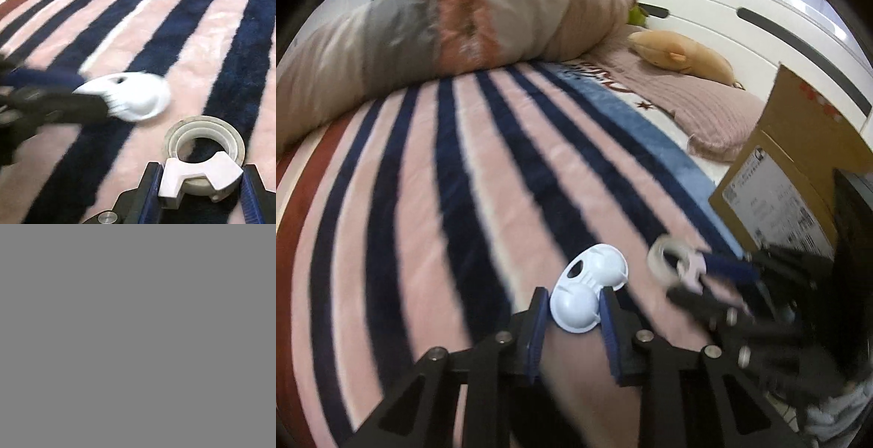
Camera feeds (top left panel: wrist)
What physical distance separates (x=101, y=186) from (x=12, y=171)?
65 mm

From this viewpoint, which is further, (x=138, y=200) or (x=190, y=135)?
(x=190, y=135)

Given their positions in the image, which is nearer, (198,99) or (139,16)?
(198,99)

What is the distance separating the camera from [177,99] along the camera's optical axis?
0.527 feet

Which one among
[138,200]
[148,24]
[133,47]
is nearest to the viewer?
[138,200]

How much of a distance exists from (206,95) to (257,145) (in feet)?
0.153

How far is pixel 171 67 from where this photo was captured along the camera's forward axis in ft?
0.595

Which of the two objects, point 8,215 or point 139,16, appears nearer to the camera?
point 8,215

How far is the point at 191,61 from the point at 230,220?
0.378 ft

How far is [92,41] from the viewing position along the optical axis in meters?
0.223

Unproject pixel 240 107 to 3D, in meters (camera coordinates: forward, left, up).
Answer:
(0.146, -0.061, 0.003)

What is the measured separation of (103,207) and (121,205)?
1.32 inches

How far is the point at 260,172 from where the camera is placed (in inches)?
4.62

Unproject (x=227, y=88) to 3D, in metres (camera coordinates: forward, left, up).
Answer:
(0.158, -0.057, 0.015)

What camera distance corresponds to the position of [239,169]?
10.8 cm

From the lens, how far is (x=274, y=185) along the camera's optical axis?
11.1cm

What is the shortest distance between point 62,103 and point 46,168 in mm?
46

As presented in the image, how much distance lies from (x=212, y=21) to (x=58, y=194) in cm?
18.5

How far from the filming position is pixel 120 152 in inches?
5.68

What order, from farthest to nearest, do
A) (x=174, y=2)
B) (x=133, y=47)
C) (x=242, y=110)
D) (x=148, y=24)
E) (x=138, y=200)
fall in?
1. (x=174, y=2)
2. (x=148, y=24)
3. (x=133, y=47)
4. (x=242, y=110)
5. (x=138, y=200)

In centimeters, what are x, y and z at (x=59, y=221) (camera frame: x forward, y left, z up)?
(12.2, 4.3, -5.6)

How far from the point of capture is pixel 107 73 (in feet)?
0.627

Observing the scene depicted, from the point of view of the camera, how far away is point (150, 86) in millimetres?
158
